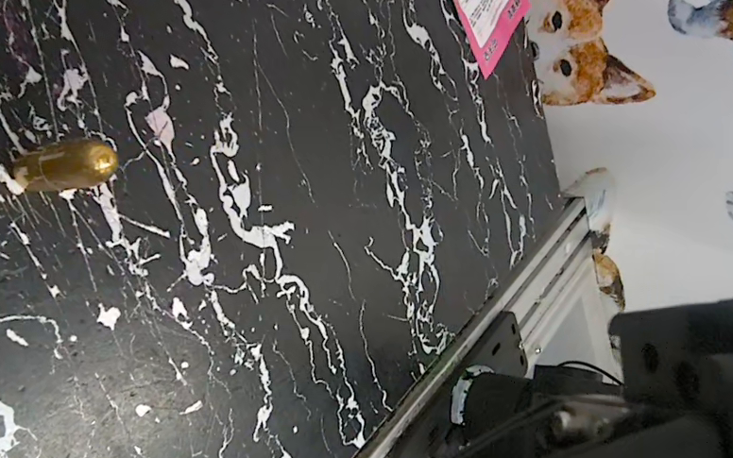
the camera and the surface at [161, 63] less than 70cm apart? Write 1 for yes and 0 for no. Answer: 1
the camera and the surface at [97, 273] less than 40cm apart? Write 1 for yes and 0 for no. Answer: 1
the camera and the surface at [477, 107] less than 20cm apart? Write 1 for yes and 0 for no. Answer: 0
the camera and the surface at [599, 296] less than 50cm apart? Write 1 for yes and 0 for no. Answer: 0
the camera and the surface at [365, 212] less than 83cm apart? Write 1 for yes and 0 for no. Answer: 1
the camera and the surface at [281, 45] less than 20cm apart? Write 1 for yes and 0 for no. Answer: 0
